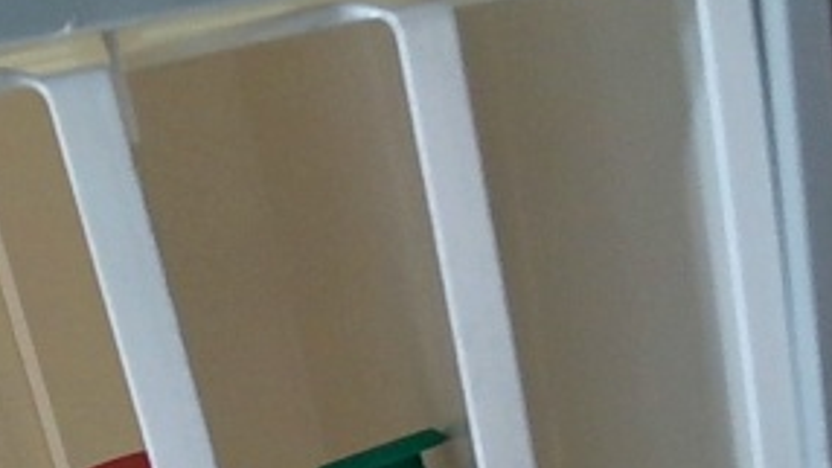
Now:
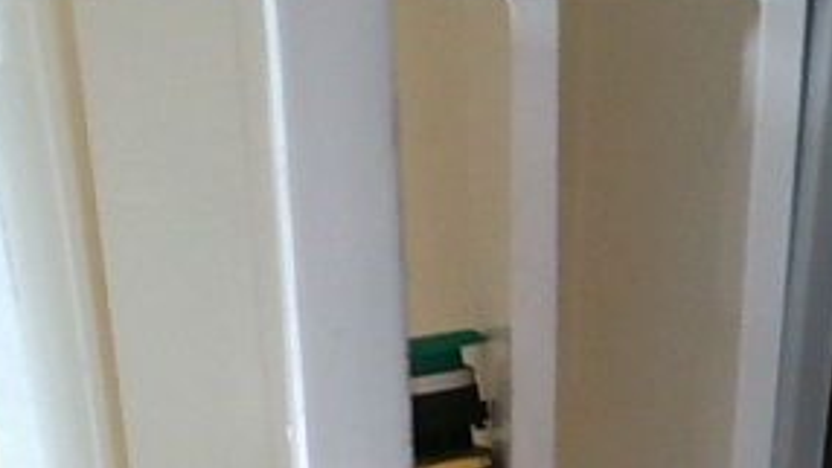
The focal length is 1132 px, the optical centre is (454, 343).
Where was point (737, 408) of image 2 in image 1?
[762, 462]
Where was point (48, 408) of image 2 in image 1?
out of view
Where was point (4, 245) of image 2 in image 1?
out of view
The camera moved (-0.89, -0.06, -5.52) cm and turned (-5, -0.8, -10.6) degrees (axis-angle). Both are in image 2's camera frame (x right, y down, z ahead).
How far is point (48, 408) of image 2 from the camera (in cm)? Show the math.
In image 1: out of view, so can't triangulate
Depth by eye ≈ 27.5 cm
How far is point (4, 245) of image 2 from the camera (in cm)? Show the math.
In image 1: out of view, so can't triangulate
Depth by eye ≈ 25.4 cm
